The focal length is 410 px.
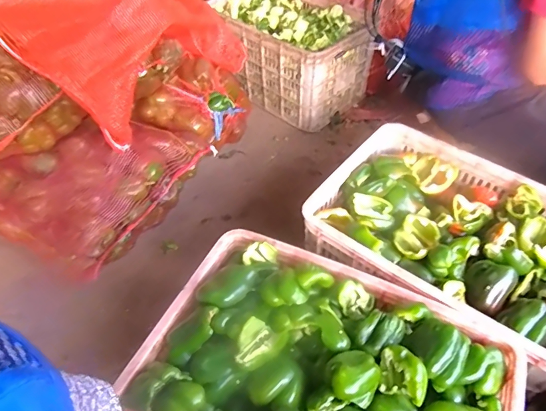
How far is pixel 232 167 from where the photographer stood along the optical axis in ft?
4.021

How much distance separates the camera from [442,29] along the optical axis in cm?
86.4

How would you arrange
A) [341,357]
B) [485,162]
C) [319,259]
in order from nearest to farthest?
[341,357] → [319,259] → [485,162]

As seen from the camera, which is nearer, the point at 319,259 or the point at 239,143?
the point at 319,259

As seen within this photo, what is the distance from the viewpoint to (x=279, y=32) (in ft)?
4.225

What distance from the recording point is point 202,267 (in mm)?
677

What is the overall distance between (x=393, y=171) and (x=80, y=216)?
0.696m

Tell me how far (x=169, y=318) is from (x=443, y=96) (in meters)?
0.735

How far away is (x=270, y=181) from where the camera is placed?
120.0 centimetres

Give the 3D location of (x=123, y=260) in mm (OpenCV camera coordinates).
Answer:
(-360, 133, 994)

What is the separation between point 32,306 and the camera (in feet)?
3.229

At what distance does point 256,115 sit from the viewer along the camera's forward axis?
4.618 feet

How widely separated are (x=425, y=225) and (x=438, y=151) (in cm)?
20.7

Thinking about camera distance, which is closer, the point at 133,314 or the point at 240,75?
the point at 133,314

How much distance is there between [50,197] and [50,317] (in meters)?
0.275

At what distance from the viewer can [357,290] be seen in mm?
640

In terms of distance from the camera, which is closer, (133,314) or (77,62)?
(77,62)

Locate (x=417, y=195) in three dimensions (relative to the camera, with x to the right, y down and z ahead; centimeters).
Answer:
(30.5, -2.2, 84.6)

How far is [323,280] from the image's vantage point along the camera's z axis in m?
0.637

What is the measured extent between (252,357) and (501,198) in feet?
1.976

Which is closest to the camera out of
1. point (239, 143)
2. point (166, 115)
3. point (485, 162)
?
point (485, 162)

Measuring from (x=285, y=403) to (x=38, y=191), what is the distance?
728 mm

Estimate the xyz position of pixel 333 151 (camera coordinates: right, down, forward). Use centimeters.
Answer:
(19.3, -17.3, 129.5)
